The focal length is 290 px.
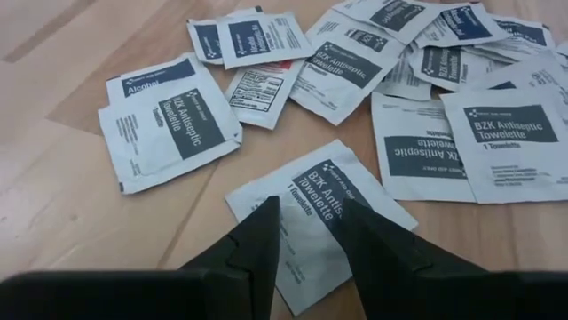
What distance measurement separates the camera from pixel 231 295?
0.148 feet

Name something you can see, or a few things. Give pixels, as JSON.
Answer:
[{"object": "white towelette packet", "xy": [312, 181]}]

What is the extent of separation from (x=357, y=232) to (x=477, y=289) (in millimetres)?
47

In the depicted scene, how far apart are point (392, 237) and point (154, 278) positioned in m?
0.058

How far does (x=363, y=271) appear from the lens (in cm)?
8.5

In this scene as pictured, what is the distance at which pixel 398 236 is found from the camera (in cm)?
7.4

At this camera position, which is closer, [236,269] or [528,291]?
[528,291]

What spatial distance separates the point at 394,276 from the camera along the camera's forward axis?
6.6 cm

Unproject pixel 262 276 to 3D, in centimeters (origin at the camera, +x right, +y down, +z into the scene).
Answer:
(-0.5, 2.8, 6.9)

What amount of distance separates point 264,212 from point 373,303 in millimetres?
40

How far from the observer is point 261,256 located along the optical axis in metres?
0.068

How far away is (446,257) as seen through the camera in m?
0.064

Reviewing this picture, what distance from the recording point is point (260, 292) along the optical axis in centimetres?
6.8

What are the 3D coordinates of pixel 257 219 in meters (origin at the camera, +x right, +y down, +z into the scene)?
(-0.008, 0.017, 0.086)

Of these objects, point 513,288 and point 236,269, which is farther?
point 236,269

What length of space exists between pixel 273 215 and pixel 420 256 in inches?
1.70

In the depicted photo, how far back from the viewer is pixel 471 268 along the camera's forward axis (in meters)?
0.059

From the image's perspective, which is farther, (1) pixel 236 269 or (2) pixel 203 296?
(1) pixel 236 269
